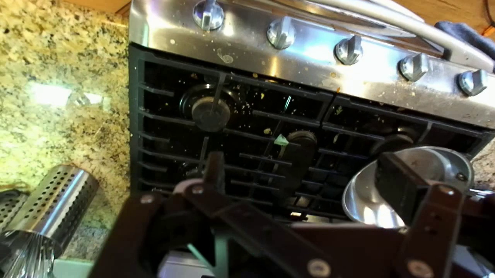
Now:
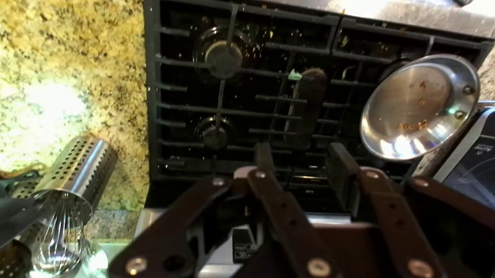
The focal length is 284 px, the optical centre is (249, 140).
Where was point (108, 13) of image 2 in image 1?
[93, 64]
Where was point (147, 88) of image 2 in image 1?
[130, 133]
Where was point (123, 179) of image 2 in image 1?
[105, 204]
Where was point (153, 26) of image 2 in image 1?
[137, 83]
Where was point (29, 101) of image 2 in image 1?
[12, 130]
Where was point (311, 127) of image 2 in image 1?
[296, 184]
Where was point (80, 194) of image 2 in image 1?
[50, 235]
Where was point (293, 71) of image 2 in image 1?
[280, 136]
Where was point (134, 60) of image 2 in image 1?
[118, 107]
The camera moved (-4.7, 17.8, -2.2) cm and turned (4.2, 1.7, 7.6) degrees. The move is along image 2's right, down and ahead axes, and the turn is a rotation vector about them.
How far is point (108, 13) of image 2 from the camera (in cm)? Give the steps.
Match in image 1: (93, 64)
Lens distortion: small
Without the rotation = (93, 64) rotated by (-4.2, -1.7, -7.6) degrees = (77, 107)
Shift in y = 107 - 13 = 94 px
Pixels from centre = 107 - 140 = -33 px
Depth = (focal length · move down - pixels from centre · move ahead) / shift = (284 · 17.8 - (-33) · (-2.2)) / 94 = (5055.2 - 72.6) / 94 = 4982.6 / 94 = 53.0 cm
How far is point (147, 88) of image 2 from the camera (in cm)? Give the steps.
Match in image 1: (130, 133)
Lens distortion: small
Without the rotation = (130, 133) rotated by (-4.2, -1.7, -7.6) degrees = (121, 170)
Shift in y = 170 - 88 = 82 px
Pixels from centre = 170 - 140 = 30 px
Depth = (focal length · move down - pixels from centre · move ahead) / shift = (284 · 17.8 - 30 · (-2.2)) / 82 = (5055.2 - (-66)) / 82 = 5121.2 / 82 = 62.5 cm
